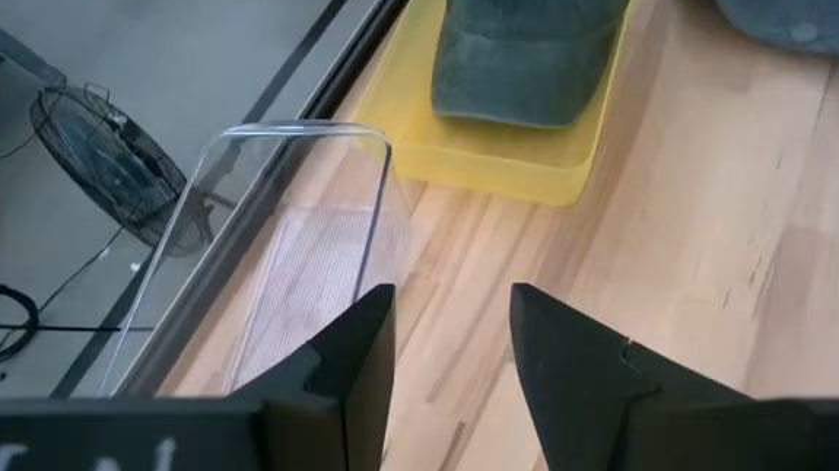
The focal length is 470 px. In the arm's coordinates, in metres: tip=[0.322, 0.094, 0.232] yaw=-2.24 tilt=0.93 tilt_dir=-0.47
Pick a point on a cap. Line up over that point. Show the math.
Cap: pixel (533, 16)
Where the gripper would land: (522, 442)
Error right in the image: about 0.045 m
Error up in the image: about 0.254 m
Image right, in the arm's axes = (cos(yaw), sin(yaw)) = (cos(-2.24), sin(-2.24)) = (-0.620, -0.784)
Image up, in the arm's axes = (-sin(yaw), cos(yaw)) = (0.784, -0.620)
Move = error right * image right + error up * image up = 0.045 * (-0.620, -0.784) + 0.254 * (0.784, -0.620) = (0.171, -0.193) m
Goal = tip + move = (0.322, 0.094) + (0.171, -0.193) = (0.493, -0.099) m
Length of the move = sqrt(0.171^2 + (-0.193)^2) = 0.258 m
Lined up before the move (within 0.02 m)? 0.258 >= 0.02, so no
